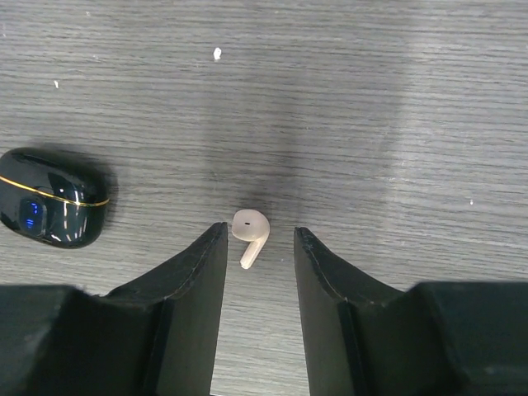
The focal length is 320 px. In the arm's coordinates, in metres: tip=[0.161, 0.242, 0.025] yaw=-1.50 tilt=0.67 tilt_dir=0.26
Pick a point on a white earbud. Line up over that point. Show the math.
White earbud: pixel (250, 223)
Where the gripper would land: (259, 236)
Offset right in the picture ≈ -0.005 m
Offset up in the picture ≈ 0.006 m
Picture right, in the arm's axes = (cos(yaw), sin(yaw)) = (cos(-1.50), sin(-1.50)) = (0.071, -0.997)
Picture up, in the arm's axes = (-sin(yaw), cos(yaw)) = (0.997, 0.071)
Move = offset right × picture right + offset up × picture up = -0.005 × (0.071, -0.997) + 0.006 × (0.997, 0.071) = (0.006, 0.005) m
Target = tip + move = (0.161, 0.242) + (0.006, 0.005) = (0.167, 0.247) m
Length of the move = √(0.006² + 0.005²) = 0.008 m
Lined up already (within 0.02 m)? 0.008 < 0.02, so yes
